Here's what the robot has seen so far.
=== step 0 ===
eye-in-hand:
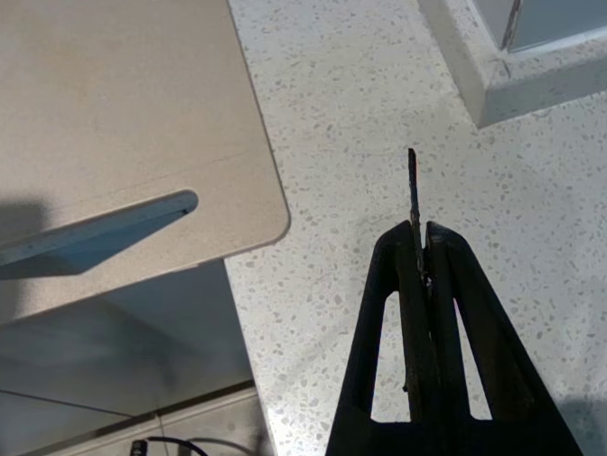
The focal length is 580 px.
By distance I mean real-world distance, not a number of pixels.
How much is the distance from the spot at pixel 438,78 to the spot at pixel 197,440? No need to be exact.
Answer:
854 millimetres.
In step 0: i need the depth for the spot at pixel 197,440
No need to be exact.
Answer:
1079 millimetres.
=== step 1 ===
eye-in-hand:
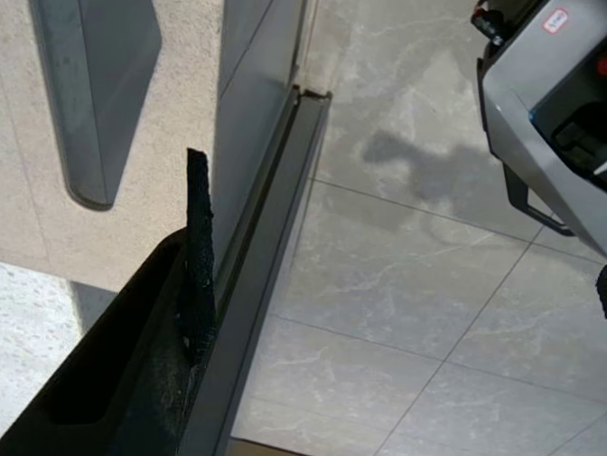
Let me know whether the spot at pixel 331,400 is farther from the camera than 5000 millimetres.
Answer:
No.
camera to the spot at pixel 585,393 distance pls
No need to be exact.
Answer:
1671 millimetres.
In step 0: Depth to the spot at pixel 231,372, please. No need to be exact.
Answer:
880 millimetres.
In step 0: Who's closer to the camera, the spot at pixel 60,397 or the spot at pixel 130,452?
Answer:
The spot at pixel 60,397.
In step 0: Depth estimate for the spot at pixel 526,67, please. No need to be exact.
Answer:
393 millimetres.
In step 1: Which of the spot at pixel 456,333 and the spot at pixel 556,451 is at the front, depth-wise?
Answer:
The spot at pixel 456,333.
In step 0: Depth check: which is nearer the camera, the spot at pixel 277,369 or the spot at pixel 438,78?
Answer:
The spot at pixel 277,369.
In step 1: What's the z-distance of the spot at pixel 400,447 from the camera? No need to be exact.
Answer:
2193 millimetres.
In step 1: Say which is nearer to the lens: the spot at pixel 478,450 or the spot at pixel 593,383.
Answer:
The spot at pixel 593,383.
